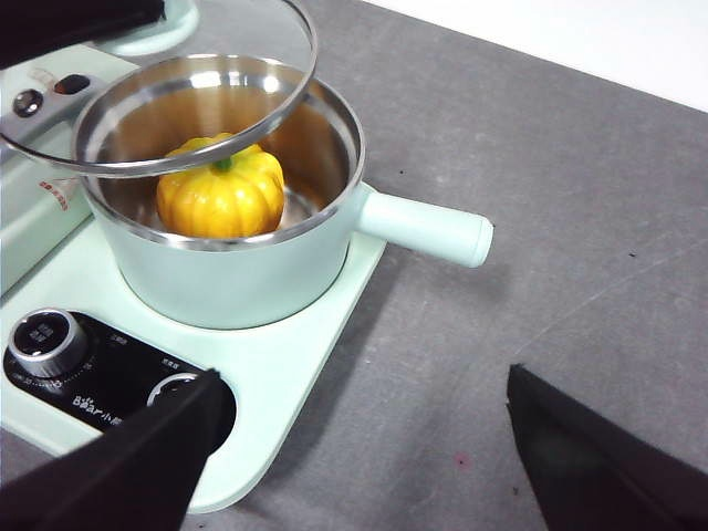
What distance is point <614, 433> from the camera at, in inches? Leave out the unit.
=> 3.4
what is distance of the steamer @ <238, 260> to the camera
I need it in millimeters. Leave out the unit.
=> 249
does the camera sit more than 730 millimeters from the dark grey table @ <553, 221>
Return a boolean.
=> false
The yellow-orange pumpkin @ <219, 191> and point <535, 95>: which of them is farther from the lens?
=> point <535, 95>
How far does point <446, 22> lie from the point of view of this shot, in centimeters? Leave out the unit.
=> 66.9
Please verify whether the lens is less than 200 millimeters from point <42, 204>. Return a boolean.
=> false
